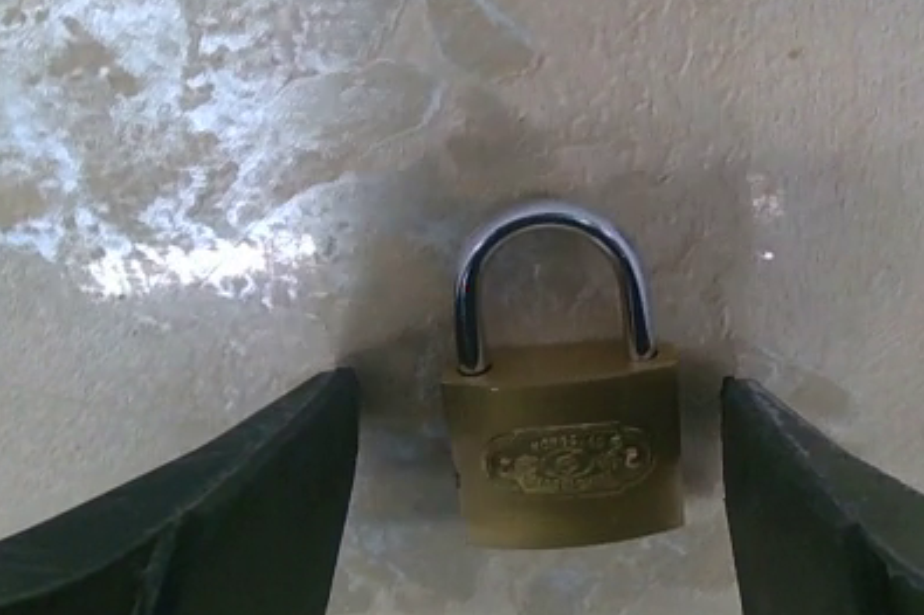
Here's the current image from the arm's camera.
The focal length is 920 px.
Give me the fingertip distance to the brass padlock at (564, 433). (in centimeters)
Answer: I estimate 1 cm.
